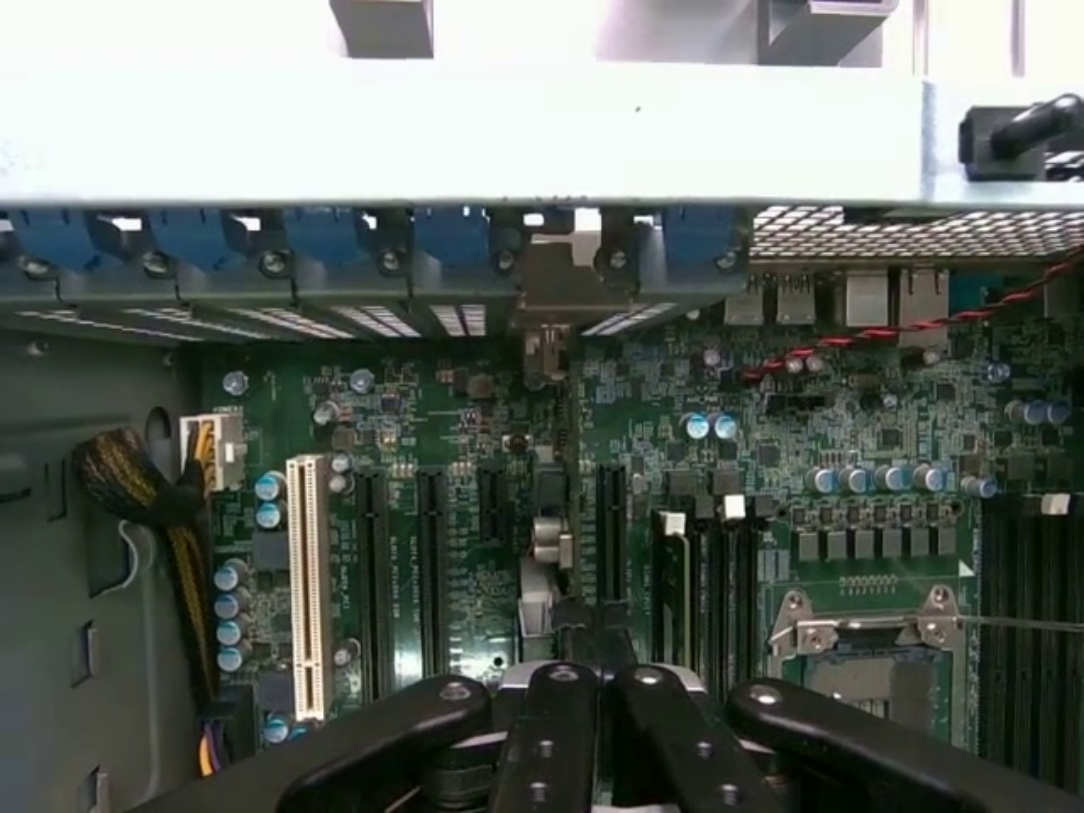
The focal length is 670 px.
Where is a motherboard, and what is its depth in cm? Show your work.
Location: (788, 524)
Edge pixels: (211, 519), (1068, 541)
Apparent size = sqrt((1068 - 211)^2 + (541 - 519)^2) = 857 px
Physical size: about 30.9 cm
Depth = focal length * physical size / apparent size = 670 * 30.9 / 857 = 24.2 cm
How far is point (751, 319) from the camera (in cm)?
21.7
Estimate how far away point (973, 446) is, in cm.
24.2
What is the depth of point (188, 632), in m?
0.214
